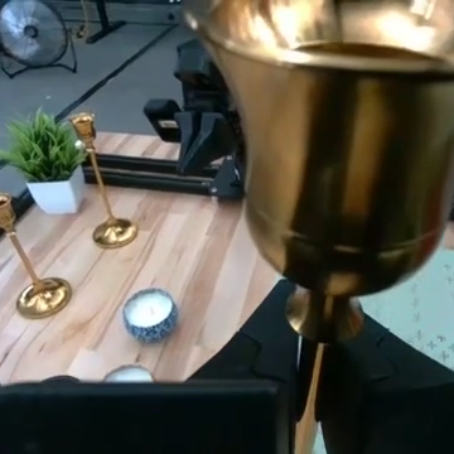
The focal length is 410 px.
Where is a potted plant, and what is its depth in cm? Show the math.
Pixel: (42, 153)
Edge pixels: (18, 121), (80, 201)
Apparent span = √((80 - 18)² + (201 - 121)²) = 101 px
Physical span ≈ 15.5 cm
Depth = focal length · physical span / apparent span = 410 · 15.5 / 101 = 62.9 cm
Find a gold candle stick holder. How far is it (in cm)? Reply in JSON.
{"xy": [44, 296], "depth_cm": 55.2}
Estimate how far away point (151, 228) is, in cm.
68.3
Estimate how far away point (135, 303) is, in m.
0.52
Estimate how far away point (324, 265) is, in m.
0.06
